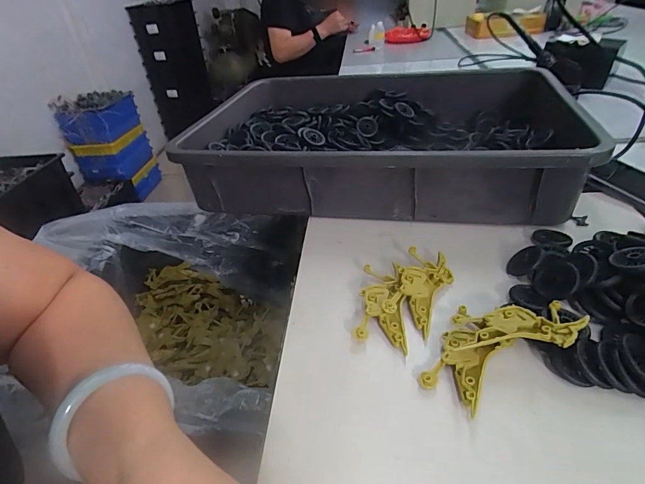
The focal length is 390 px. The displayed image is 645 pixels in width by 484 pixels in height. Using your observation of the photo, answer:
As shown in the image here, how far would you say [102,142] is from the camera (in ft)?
6.68

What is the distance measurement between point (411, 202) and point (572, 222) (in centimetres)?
18.4

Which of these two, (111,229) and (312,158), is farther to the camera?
(111,229)

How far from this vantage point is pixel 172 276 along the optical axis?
0.82 meters

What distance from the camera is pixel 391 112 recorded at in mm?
653

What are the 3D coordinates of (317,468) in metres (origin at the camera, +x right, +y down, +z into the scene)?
(-0.003, 0.151, 0.257)

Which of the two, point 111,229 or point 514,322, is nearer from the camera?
point 514,322

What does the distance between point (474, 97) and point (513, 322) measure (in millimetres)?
471

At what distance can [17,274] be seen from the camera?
25.2 cm

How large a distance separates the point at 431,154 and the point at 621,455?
11.31 inches

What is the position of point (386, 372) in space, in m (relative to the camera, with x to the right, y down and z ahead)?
(0.052, 0.106, 0.315)

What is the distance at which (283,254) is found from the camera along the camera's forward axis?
2.523 feet

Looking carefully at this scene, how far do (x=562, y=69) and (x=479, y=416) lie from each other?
0.77 metres

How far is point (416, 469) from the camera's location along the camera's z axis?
9.96 inches

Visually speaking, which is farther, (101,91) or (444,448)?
(101,91)

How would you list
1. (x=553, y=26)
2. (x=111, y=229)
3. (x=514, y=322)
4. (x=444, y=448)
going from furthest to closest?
(x=553, y=26)
(x=111, y=229)
(x=514, y=322)
(x=444, y=448)

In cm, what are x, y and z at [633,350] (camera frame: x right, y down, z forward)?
(22.7, 7.9, 28.1)

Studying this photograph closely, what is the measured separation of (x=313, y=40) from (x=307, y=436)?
5.786ft

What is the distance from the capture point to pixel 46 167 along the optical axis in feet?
5.08

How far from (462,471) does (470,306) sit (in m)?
0.15

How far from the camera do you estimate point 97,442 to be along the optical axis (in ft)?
0.66

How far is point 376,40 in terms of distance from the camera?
1.43 meters

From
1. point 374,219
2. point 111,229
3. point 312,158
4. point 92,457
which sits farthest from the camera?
point 111,229
